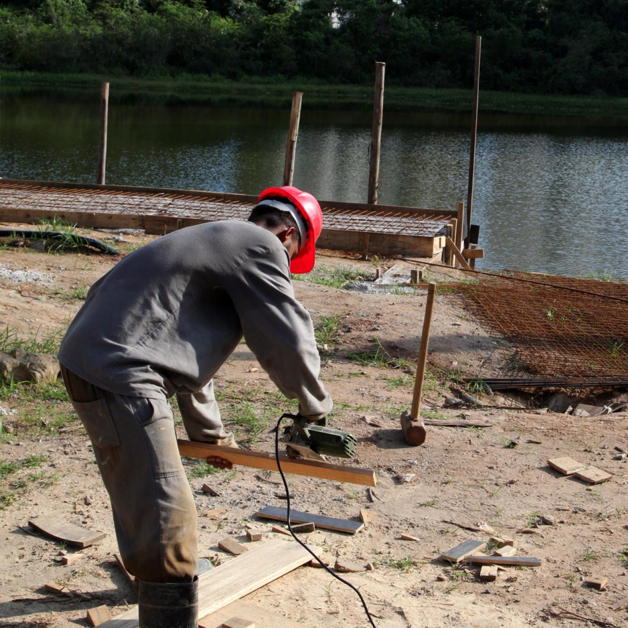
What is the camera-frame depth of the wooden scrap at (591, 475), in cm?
475.8
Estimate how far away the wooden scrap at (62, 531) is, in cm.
373.6
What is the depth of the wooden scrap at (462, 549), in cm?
380.3
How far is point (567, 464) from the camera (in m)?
4.883
